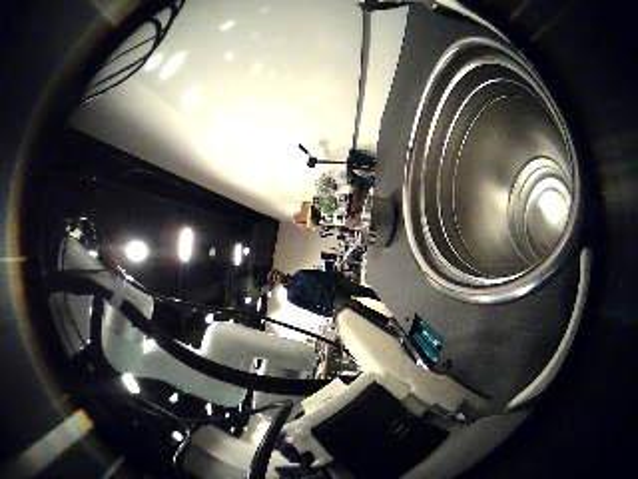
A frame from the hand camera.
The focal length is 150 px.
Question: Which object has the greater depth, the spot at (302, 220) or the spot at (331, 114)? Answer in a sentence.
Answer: Of the spot at (302, 220) and the spot at (331, 114), the more distant from the viewpoint is the spot at (302, 220).

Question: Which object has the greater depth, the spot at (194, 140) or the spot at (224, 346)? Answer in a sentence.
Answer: Of the spot at (194, 140) and the spot at (224, 346), the more distant from the viewpoint is the spot at (194, 140).

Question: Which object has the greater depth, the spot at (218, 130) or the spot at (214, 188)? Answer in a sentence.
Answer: Of the spot at (218, 130) and the spot at (214, 188), the more distant from the viewpoint is the spot at (214, 188).

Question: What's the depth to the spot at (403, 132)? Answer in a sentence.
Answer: The camera is separated from the spot at (403, 132) by 37.3 cm.

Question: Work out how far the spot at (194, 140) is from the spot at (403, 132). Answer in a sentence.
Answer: A straight line from the spot at (194, 140) to the spot at (403, 132) would be 178.8 cm long.

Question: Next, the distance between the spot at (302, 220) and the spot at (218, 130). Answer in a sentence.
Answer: distance from the spot at (302, 220) to the spot at (218, 130) is roughly 214.5 cm

